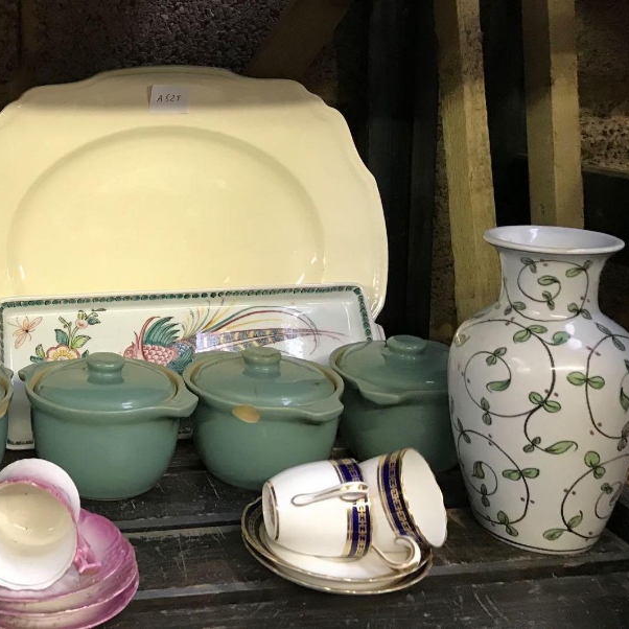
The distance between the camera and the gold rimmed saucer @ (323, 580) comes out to 0.892 m.
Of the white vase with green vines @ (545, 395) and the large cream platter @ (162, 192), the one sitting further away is the large cream platter.
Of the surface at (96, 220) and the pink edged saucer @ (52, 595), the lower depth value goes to the pink edged saucer @ (52, 595).
